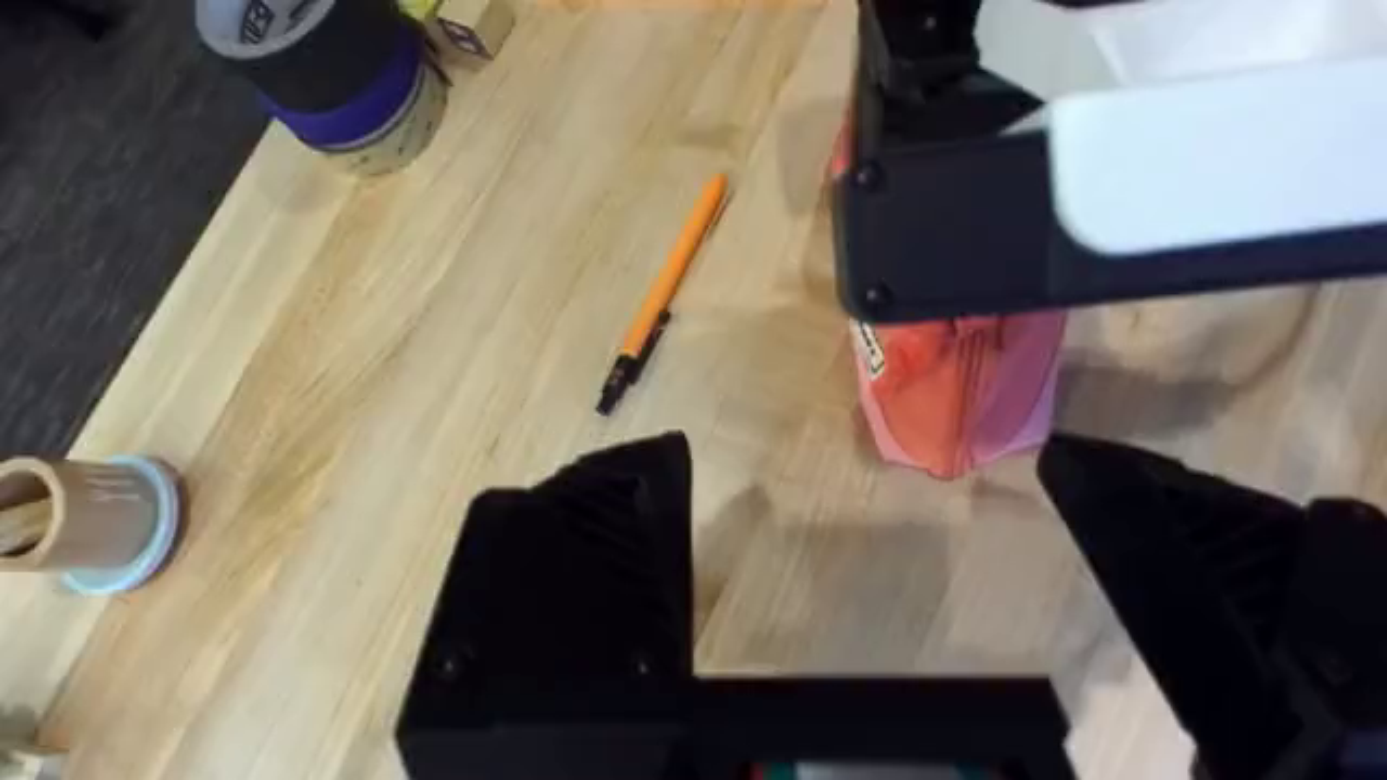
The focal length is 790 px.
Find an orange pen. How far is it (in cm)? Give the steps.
Location: (646, 326)
Endpoints: (602, 412), (726, 178)
Apparent size = √((726 - 602)² + (412 - 178)²) = 265 px
Real size ≈ 14.3 cm
Depth = focal length × real size / apparent size = 790 × 14.3 / 265 = 42.6 cm
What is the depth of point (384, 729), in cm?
39.9
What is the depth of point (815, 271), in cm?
41.0
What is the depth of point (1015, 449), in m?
0.354
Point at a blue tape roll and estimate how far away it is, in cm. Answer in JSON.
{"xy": [326, 128], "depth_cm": 45.5}
